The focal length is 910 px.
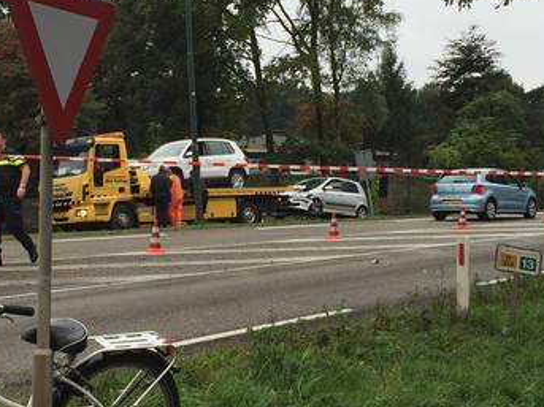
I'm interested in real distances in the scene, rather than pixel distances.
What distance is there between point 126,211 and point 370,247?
8.89 meters

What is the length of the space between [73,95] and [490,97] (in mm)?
61814

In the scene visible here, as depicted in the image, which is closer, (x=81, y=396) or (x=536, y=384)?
(x=81, y=396)

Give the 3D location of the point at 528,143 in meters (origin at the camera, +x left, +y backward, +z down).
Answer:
(-16.82, -61.26, -3.91)

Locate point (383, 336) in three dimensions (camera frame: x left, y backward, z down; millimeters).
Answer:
(-865, -7119, 1043)

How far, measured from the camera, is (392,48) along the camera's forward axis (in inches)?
1812

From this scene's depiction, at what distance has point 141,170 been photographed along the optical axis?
24.2 m

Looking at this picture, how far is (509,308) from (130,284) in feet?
17.6

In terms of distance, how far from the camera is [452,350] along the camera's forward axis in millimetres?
6678

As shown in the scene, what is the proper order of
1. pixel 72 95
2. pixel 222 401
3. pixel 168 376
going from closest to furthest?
pixel 72 95, pixel 168 376, pixel 222 401

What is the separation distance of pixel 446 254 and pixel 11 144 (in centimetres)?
2352

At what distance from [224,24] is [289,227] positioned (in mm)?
22706

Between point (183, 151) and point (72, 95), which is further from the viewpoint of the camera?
point (183, 151)

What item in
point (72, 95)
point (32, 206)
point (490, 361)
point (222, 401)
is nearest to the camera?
point (72, 95)

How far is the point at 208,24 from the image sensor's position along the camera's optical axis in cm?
4338

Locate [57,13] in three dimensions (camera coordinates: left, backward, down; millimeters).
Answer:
(803, -3393, -712)

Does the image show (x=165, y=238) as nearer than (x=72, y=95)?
No

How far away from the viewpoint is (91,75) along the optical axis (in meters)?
3.50

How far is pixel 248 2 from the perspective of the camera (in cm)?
4329

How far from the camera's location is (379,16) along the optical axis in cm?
4499

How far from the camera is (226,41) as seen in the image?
45.2m

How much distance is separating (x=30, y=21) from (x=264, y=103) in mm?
45107

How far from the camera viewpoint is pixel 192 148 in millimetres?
26397
